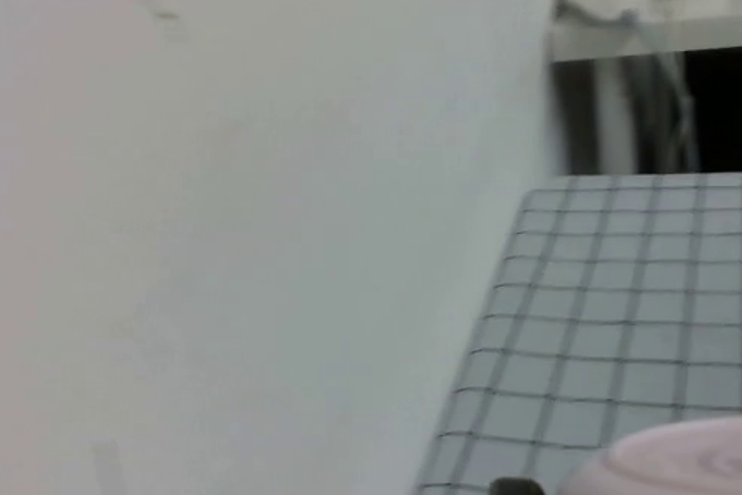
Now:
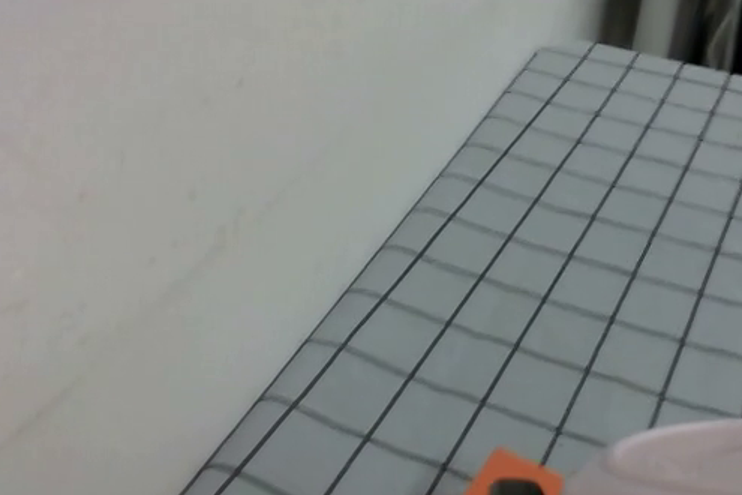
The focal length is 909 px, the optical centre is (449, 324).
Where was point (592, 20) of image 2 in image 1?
[560, 158]
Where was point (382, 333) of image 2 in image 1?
[482, 466]
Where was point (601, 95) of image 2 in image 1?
[596, 217]
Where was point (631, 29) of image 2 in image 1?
[594, 158]
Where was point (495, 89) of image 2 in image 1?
[507, 235]
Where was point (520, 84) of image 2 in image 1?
[525, 225]
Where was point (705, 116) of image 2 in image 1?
[692, 214]
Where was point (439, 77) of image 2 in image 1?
[468, 235]
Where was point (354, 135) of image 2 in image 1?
[420, 299]
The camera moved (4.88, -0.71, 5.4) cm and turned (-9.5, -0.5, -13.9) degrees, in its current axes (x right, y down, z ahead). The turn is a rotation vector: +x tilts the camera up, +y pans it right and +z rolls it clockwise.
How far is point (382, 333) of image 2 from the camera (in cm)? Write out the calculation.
In image 1: (482, 466)
Lens distortion: small
With the camera's turn undone = (482, 466) rotated by (9.5, 0.5, 13.9) degrees = (473, 320)
Shift in x = 473 - 382 = 91 px
Pixels from centre = 473 - 449 = 24 px
Depth = (focal length · move right - pixels from centre · move ahead) / shift = (909 · 4.88 - 24 · 5.4) / 91 = (4435.92 - 129.6) / 91 = 4306.32 / 91 = 47.3 cm
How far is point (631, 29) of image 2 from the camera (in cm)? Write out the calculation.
In image 1: (594, 158)
Lens distortion: small
With the camera's turn undone = (594, 158) rotated by (9.5, 0.5, 13.9) degrees = (664, 40)
Shift in x = 664 - 631 = 33 px
Pixels from centre = 664 - 449 = 215 px
Depth = (focal length · move right - pixels from centre · move ahead) / shift = (909 · 4.88 - 215 · 5.4) / 33 = (4435.92 - 1161) / 33 = 3274.92 / 33 = 99.2 cm
